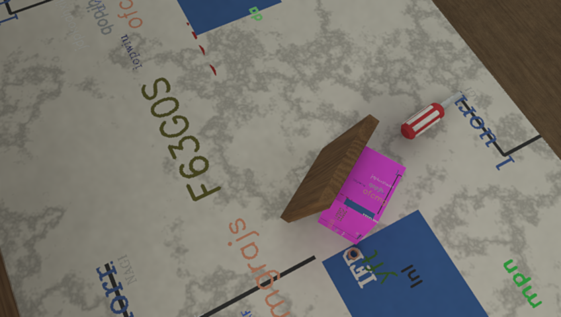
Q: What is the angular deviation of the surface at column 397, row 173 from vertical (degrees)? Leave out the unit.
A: 90
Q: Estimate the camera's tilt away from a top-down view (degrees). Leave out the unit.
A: 22
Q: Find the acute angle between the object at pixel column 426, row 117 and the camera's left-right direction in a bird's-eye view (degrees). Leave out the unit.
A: 37
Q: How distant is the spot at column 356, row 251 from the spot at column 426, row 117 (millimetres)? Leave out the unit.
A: 156
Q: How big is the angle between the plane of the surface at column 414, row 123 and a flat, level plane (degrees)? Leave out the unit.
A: 7
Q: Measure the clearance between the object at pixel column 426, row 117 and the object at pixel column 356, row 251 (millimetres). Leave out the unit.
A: 128
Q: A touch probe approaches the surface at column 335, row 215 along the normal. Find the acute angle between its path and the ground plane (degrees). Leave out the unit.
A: 0
